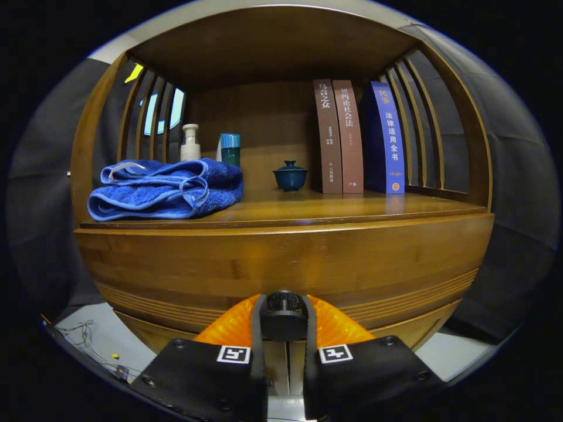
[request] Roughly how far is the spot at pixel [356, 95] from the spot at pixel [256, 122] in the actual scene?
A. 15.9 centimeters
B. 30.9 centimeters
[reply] B. 30.9 centimeters
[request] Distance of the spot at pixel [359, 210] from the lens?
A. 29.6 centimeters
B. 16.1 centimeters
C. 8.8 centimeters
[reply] B. 16.1 centimeters
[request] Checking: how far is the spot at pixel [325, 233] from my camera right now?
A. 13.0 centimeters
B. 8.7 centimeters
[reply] A. 13.0 centimeters
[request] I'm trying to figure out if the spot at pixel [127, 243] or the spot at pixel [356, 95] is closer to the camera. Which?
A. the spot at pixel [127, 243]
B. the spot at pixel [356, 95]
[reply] A. the spot at pixel [127, 243]
